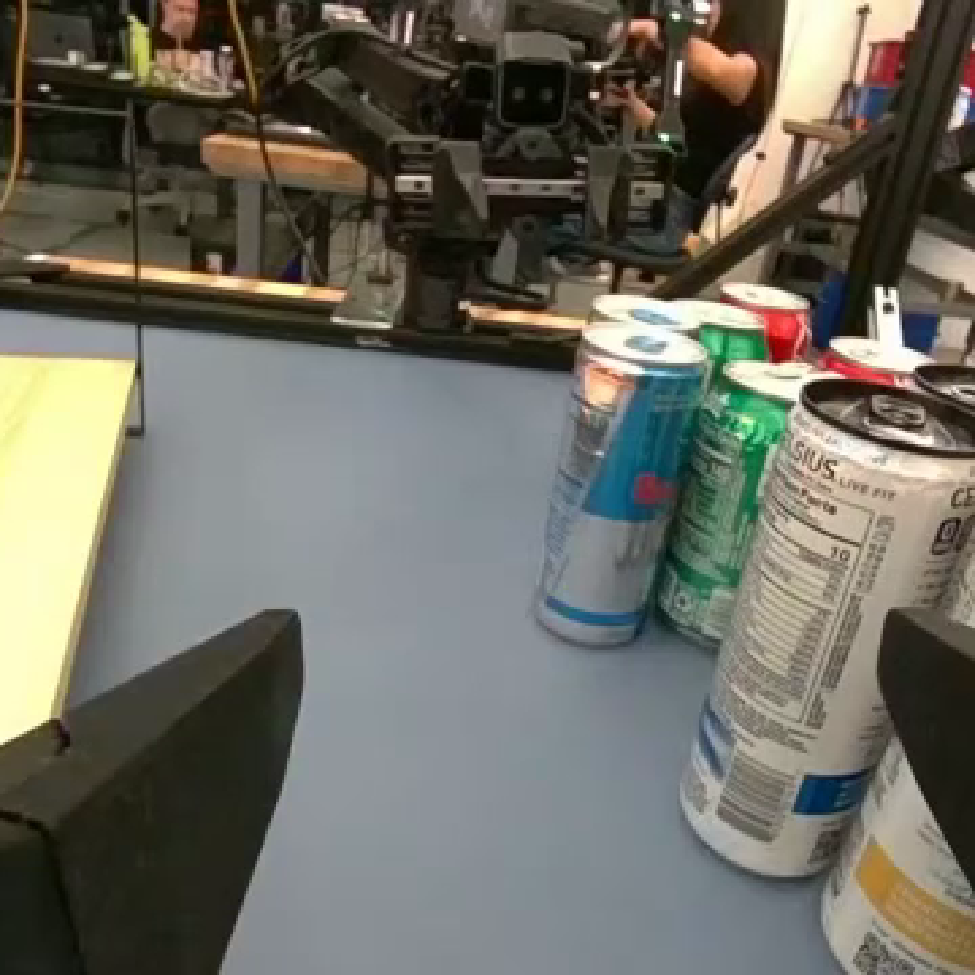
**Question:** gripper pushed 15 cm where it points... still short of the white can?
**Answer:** Nope

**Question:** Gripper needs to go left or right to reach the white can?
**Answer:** right

